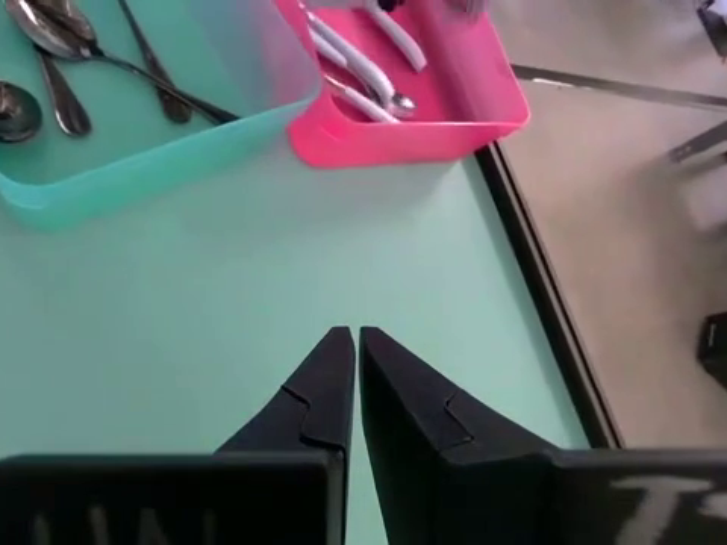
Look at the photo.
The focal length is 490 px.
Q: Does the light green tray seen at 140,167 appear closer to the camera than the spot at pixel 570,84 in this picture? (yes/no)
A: yes
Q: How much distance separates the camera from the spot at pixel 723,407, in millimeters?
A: 2082 millimeters from the camera.
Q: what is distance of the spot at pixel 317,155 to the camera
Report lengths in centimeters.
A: Maybe 34.5 centimeters.
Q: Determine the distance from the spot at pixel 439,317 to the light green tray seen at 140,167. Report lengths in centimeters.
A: Best guess: 23.2 centimeters.
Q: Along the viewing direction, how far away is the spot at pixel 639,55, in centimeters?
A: Roughly 282.4 centimeters from the viewpoint.
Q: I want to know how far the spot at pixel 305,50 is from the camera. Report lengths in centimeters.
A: I'd say 30.2 centimeters.
